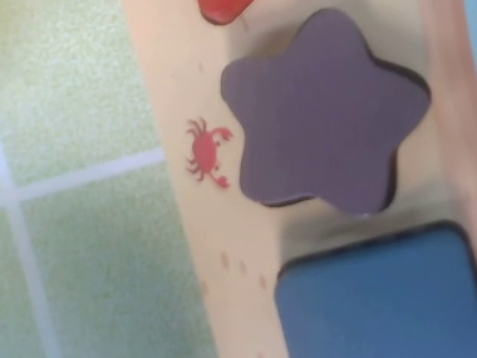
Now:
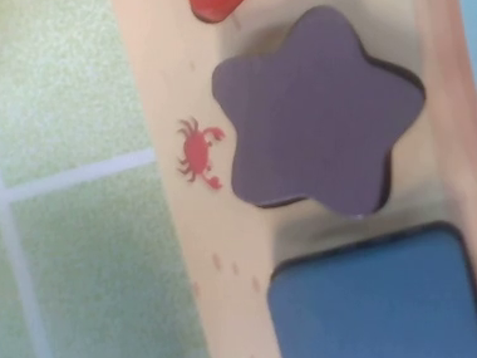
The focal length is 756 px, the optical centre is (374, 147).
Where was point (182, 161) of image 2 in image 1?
[191, 160]
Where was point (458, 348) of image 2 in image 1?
[463, 346]
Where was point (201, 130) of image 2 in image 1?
[209, 130]
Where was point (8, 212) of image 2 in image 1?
[18, 211]
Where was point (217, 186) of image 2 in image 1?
[225, 185]
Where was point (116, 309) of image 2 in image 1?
[124, 307]
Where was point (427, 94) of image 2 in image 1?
[432, 95]
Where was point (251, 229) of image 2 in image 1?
[258, 228]
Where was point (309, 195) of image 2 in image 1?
[316, 194]
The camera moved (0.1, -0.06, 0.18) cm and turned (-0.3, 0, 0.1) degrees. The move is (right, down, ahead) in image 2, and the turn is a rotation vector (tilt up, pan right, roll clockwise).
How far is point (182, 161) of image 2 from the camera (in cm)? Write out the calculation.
Same point in image 1: (191, 160)
Lens distortion: small
With the camera's turn undone = (191, 160) rotated by (0.3, 0, -0.1) degrees = (191, 156)
Disparity in x = 191 − 182 = 9 px, too small to triangulate
Depth by eye ≈ 13.2 cm
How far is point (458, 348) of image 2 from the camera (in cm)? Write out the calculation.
Same point in image 1: (463, 346)
Lens distortion: small
With the camera's turn undone = (463, 346) rotated by (0.3, 0, -0.1) degrees = (463, 342)
Disparity in y = 342 − 348 = -6 px, too small to triangulate
Depth by eye ≈ 12.6 cm
